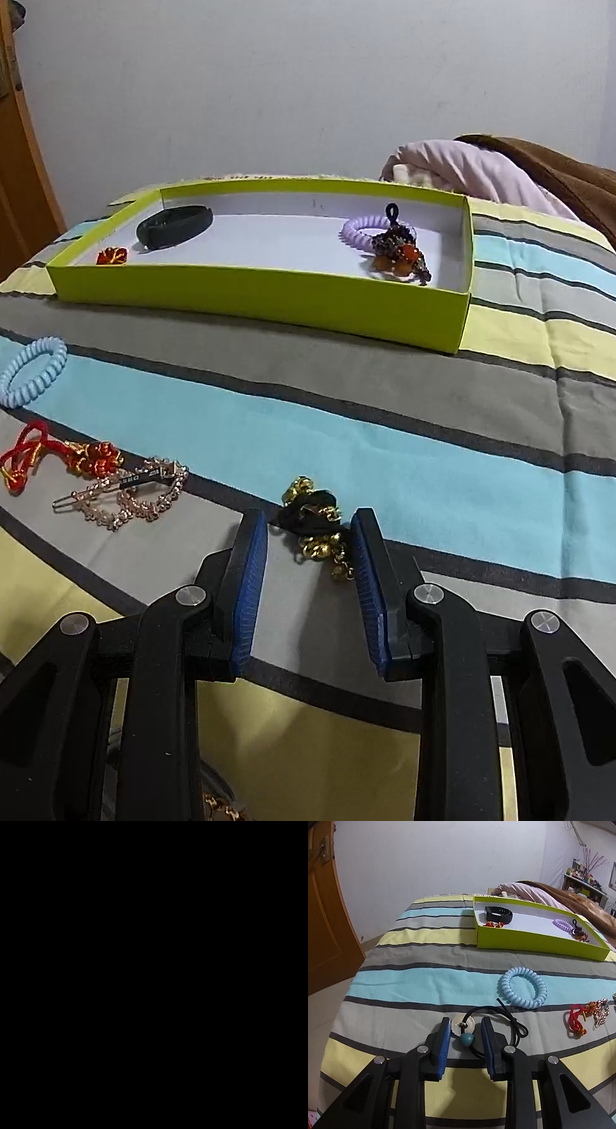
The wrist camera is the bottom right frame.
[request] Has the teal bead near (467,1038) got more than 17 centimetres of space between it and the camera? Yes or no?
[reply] no
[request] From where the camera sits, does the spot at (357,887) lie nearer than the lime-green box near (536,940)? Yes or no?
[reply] no
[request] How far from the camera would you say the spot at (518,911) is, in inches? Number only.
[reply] 11.4
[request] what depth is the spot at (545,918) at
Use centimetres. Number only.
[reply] 29.0
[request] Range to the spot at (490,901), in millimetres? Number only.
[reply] 280
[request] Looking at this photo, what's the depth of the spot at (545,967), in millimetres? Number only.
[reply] 173
